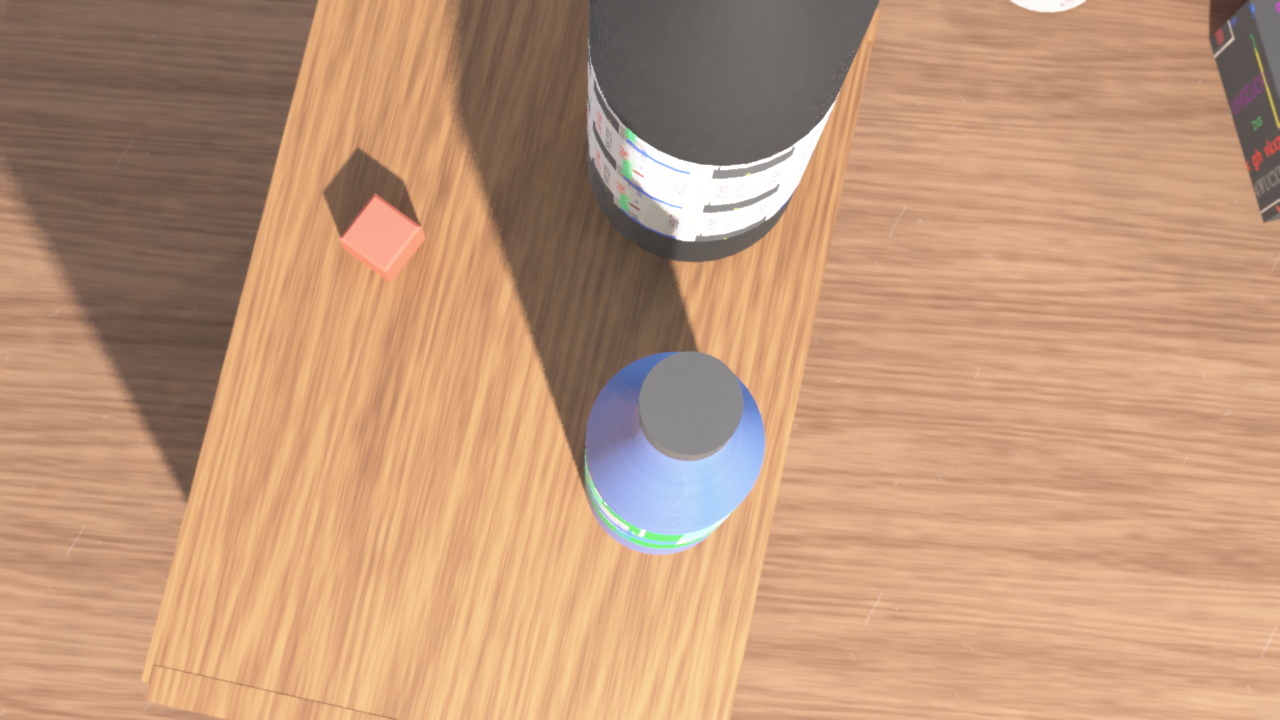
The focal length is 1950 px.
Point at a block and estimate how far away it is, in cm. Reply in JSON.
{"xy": [382, 238], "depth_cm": 77.5}
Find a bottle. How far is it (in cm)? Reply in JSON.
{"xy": [671, 451], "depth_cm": 55.8}
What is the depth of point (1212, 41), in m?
1.232
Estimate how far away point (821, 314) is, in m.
1.202
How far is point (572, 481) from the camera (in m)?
0.786
